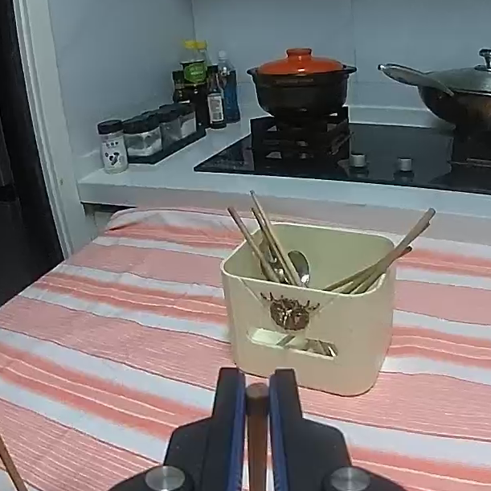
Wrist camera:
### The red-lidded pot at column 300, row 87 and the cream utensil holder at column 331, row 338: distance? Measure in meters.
about 0.683 m

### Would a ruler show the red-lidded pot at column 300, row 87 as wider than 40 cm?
no

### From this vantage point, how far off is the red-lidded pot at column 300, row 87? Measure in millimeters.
about 995 mm

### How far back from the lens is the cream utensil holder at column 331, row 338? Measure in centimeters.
about 45.9 cm

